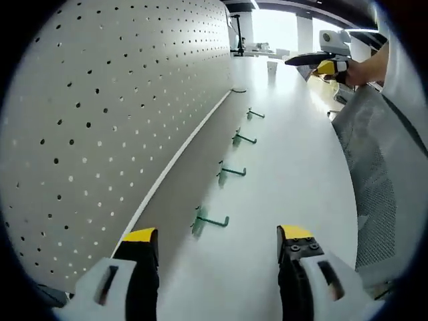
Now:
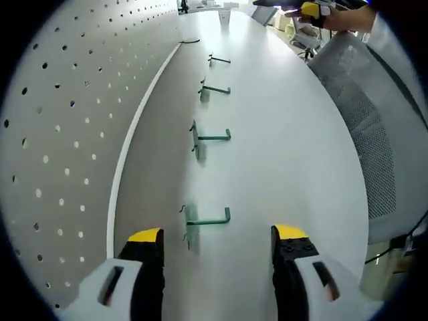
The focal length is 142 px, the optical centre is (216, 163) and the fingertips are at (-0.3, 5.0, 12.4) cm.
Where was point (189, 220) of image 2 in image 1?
[199, 215]
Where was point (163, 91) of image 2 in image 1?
[206, 132]
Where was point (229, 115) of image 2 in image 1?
[251, 159]
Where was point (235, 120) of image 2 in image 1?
[254, 162]
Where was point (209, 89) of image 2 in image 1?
[240, 138]
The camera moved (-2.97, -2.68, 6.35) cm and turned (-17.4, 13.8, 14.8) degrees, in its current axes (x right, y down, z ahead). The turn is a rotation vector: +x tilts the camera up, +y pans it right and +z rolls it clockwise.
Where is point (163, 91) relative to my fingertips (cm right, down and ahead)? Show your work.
In image 1: (206, 132)
Lens distortion: too large to triangulate
Depth ~ 20.1 cm
Right of the camera ~ -8.7 cm
Down from the camera ~ -11.8 cm
From the fingertips = (right, down, depth) - fingertips = (-8.7, -11.8, 20.1) - (-0.3, 5.0, 12.4) = (-8.4, -16.8, 7.7) cm
Would the fingertips close on that exact spot? no
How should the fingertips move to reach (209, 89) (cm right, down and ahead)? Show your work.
In image 1: (240, 138)
Lens distortion: too large to triangulate
Depth ~ 19.6 cm
Right of the camera ~ -1.0 cm
Down from the camera ~ -11.2 cm
From the fingertips = (right, down, depth) - fingertips = (-1.0, -11.2, 19.6) - (-0.3, 5.0, 12.4) = (-0.7, -16.2, 7.2) cm
Would the fingertips close on that exact spot? no
